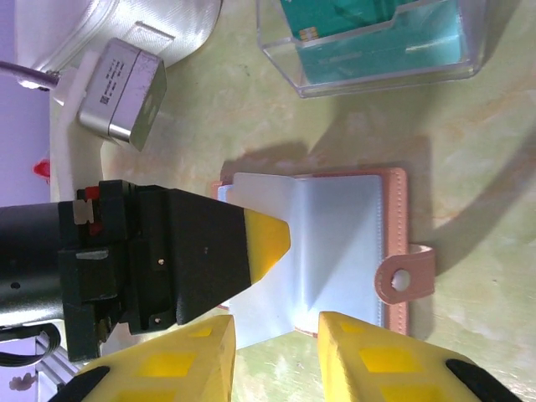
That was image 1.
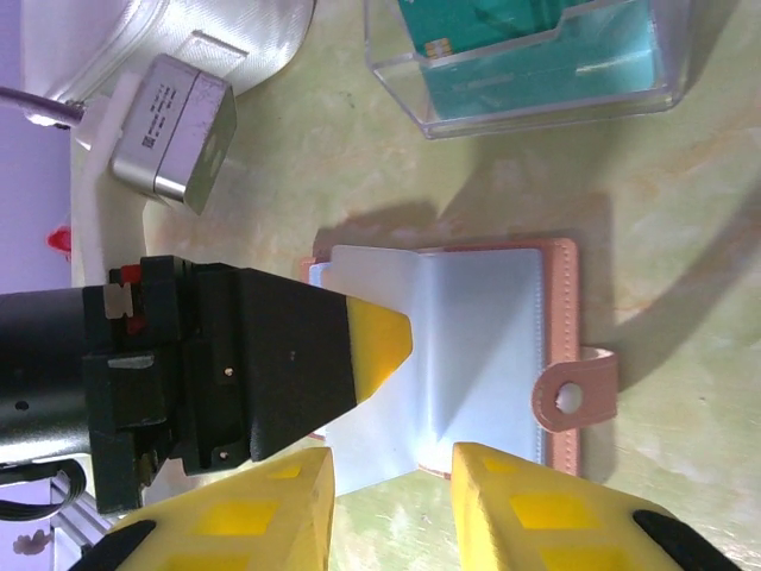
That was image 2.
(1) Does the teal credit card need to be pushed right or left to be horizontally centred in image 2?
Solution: Left.
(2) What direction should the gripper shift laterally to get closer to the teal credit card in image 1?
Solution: Right.
